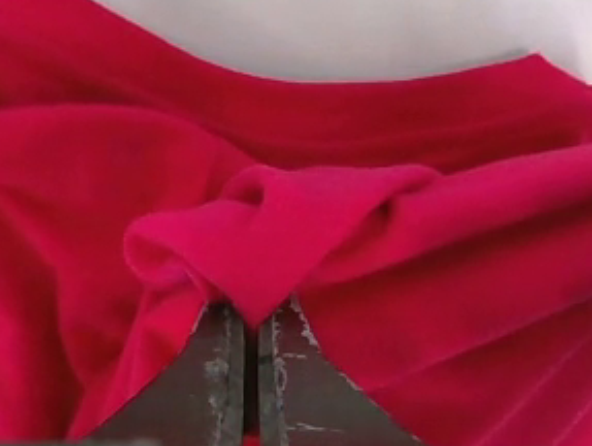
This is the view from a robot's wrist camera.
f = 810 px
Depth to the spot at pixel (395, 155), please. 22.1 cm or so.
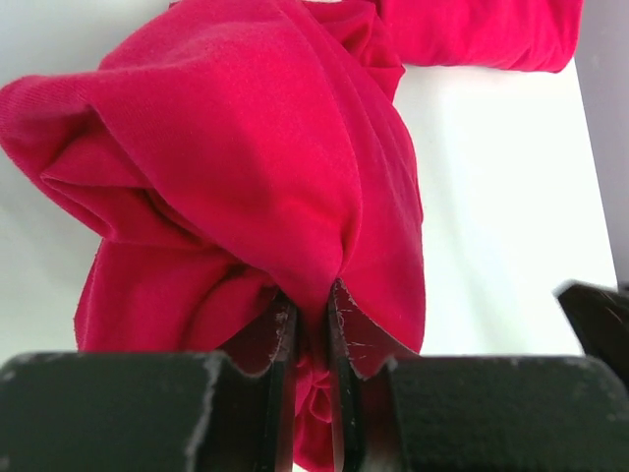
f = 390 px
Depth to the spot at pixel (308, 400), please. 12.9 cm or so.
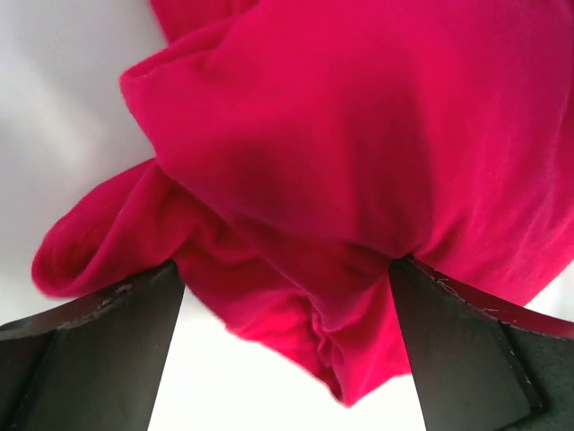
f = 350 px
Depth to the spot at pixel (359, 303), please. 14.1 cm or so.
